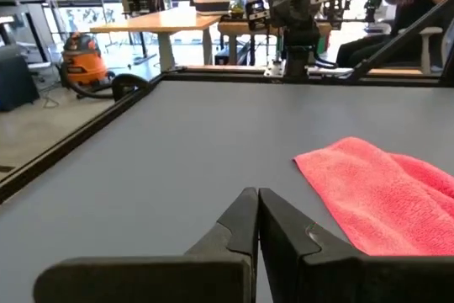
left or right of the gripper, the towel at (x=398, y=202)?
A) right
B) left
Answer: A
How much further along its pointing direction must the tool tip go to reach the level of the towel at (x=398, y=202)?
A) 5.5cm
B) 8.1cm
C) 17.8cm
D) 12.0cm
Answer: C
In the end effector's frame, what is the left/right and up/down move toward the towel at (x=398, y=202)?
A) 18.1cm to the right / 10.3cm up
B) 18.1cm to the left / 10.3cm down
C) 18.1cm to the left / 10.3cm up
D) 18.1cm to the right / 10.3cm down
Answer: D
